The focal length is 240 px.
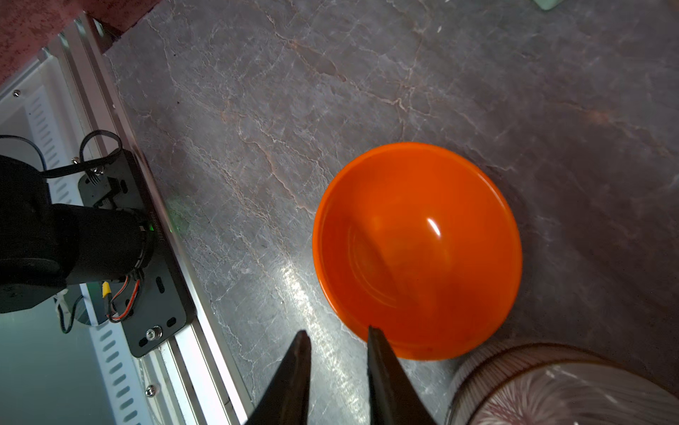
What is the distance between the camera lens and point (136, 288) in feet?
0.74

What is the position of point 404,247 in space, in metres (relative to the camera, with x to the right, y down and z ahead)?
(0.049, 0.026, 0.169)

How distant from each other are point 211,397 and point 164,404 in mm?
48

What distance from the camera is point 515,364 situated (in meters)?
0.11

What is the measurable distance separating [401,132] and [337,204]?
10.3 centimetres

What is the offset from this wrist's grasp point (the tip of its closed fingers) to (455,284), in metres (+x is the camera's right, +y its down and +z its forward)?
(0.073, -0.007, 0.051)

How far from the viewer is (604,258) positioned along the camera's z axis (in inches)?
6.71

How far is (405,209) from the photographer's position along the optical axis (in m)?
0.17

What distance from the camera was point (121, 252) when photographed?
0.21 metres

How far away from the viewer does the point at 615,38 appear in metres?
0.19

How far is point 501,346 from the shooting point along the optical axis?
13.1 centimetres

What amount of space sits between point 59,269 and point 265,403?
0.20 m

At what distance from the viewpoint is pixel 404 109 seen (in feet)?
0.70

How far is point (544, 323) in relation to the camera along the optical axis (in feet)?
0.57

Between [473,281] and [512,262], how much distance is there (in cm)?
2.3

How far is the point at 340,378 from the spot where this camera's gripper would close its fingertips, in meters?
0.13

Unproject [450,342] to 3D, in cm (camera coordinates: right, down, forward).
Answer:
(5.8, 6.3, 12.0)

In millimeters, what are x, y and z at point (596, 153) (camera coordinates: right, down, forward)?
(198, -38, 180)

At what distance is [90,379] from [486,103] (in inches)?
17.62

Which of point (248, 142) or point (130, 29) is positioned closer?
point (248, 142)

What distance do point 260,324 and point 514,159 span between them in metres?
0.25

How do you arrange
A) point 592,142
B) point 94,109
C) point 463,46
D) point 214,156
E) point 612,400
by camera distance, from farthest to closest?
point 94,109
point 214,156
point 463,46
point 592,142
point 612,400

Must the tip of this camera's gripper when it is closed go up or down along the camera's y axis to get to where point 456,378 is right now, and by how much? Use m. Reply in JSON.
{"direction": "down", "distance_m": 0.043}

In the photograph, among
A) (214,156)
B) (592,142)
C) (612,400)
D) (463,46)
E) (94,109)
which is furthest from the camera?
(94,109)

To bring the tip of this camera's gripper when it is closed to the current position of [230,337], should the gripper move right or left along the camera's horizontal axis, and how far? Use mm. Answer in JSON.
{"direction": "left", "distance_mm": 98}
